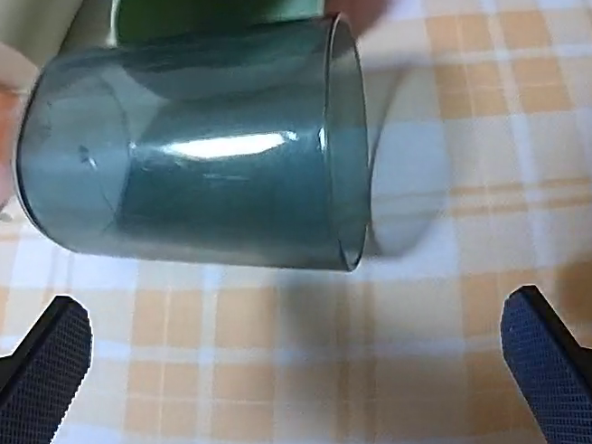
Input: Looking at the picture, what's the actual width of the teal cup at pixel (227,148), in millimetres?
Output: 61
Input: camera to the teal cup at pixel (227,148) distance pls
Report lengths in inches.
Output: 5.1
